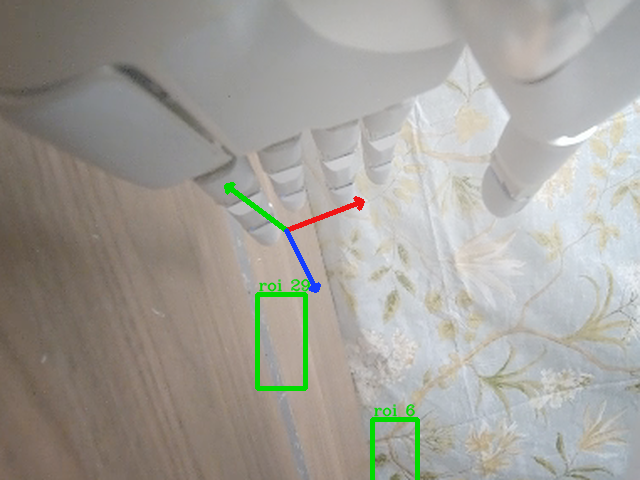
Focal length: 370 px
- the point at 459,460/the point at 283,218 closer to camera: point at 283,218
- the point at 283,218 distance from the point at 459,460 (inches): 19.4
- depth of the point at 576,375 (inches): 21.4
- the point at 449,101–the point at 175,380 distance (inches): 15.6
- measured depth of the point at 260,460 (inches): 10.2
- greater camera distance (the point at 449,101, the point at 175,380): point at 449,101
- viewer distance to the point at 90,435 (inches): 5.8
